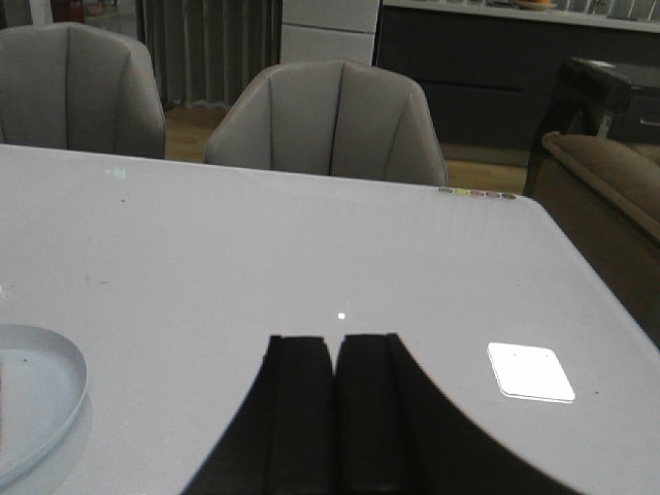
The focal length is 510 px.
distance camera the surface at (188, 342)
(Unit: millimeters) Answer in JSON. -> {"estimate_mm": 492}
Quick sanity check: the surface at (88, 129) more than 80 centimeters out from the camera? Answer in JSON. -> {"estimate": true}
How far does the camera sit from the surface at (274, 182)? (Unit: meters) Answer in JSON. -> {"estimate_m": 0.867}
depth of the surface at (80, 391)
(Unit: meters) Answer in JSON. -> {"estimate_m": 0.425}
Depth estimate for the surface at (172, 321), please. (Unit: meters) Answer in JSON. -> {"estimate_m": 0.518}
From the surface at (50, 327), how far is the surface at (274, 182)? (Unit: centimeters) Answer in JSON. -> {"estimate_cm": 45.1}
